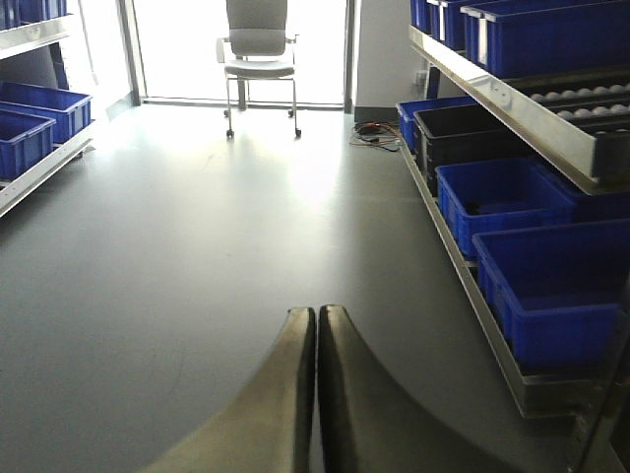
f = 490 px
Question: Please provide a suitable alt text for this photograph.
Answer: A gripper's view along a smooth grey floor between shelves of plastic bins, with a chair at the far end.

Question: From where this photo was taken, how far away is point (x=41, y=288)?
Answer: 5.8ft

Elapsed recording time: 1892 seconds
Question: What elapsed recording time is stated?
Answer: The stated elapsed recording time is 1892 seconds.

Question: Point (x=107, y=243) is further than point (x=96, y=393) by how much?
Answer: 2.3ft

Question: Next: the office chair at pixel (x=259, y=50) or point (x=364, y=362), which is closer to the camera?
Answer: point (x=364, y=362)

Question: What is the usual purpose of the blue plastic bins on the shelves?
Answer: Such bins are normally used for storing and organising items.

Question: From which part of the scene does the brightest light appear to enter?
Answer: The brightest light enters through the glazed area at the far end of the room.

